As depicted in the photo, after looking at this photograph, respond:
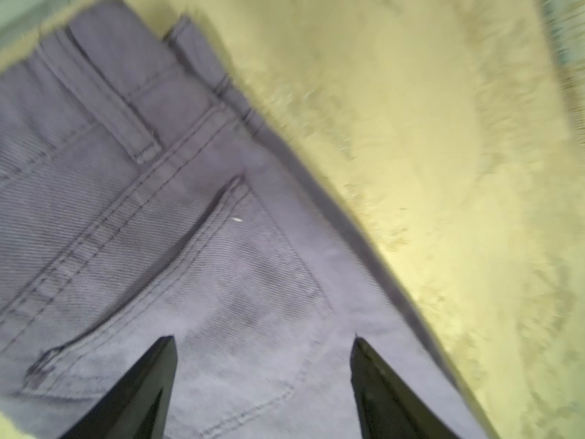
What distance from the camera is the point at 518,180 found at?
259 mm

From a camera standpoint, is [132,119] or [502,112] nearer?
[132,119]

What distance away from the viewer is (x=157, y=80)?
11.1cm

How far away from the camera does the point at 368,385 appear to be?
0.084 m

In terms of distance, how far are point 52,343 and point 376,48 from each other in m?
0.250

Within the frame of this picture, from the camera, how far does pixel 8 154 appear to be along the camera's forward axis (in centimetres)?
8.8

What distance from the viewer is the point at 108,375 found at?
0.384ft

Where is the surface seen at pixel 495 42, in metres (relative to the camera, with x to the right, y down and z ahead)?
(0.171, -0.141, 0.227)

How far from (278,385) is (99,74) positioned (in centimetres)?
18.9

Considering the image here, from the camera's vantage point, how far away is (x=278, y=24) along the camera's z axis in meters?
0.150

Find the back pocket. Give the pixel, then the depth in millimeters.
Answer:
[239, 289], 140 millimeters

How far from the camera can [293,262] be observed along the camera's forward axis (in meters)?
0.154

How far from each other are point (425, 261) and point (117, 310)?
0.226 m

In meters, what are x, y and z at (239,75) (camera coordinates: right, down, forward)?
(-0.033, -0.082, 0.144)

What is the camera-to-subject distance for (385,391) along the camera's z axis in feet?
0.239

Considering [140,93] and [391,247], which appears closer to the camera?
[140,93]

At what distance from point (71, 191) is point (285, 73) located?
5.25 inches

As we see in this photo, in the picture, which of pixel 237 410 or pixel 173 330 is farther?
pixel 237 410
